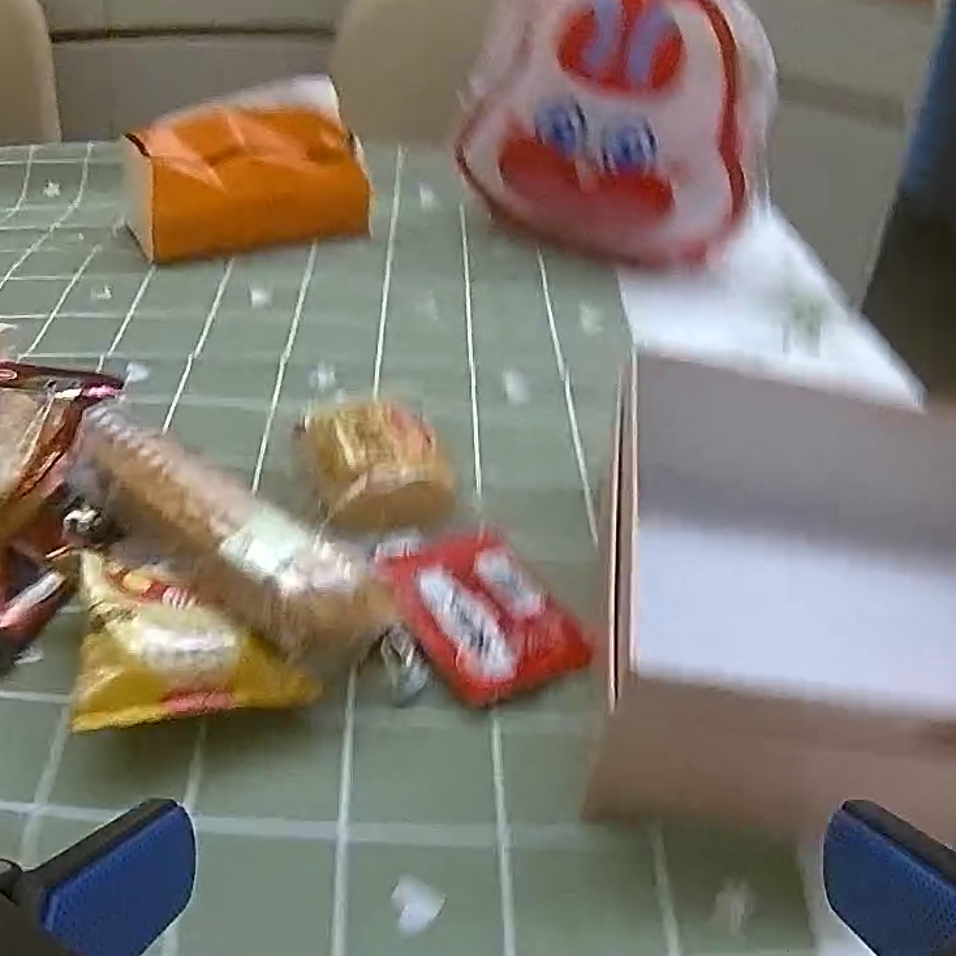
Input: Is it a mistake to think the red wrapper is larger in real life than the red-and-white rabbit pouch?
A: yes B: no
Output: A
Input: Which should you avoid if you want the larger object, the round cake or the red-and-white rabbit pouch?
A: the round cake B: the red-and-white rabbit pouch
Output: A
Input: If a bug swapped left and right in a detector, which object would it wrongly call the right one, the round cake or the red-and-white rabbit pouch?
A: the red-and-white rabbit pouch B: the round cake
Output: B
Input: After a horizontal flip of the picture, which one should I tell a viewer is the rightmost, the round cake or the red-and-white rabbit pouch?
A: the red-and-white rabbit pouch B: the round cake
Output: B
Input: Suppose a fan blew on the orange tissue box at (249, 189) from the side that faces the centre of the picture. Which way would it get pushed, right or left?
A: left B: right
Output: A
Input: Swiping on a touchscreen showing this image from the red wrapper straight over to the long biscuit roll, would the swipe go right or left?
A: left B: right
Output: A
